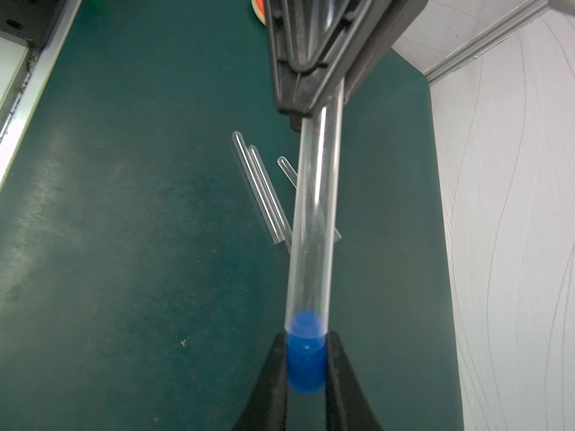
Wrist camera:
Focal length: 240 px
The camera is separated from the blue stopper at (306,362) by 3.9 inches.
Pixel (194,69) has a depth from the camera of 12.9 inches.
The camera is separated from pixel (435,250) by 22.0 inches.
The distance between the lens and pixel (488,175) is 20.7 inches.
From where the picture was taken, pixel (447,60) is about 25.4 inches away.
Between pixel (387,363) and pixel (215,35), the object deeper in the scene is pixel (387,363).
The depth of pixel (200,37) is 13.4 inches.
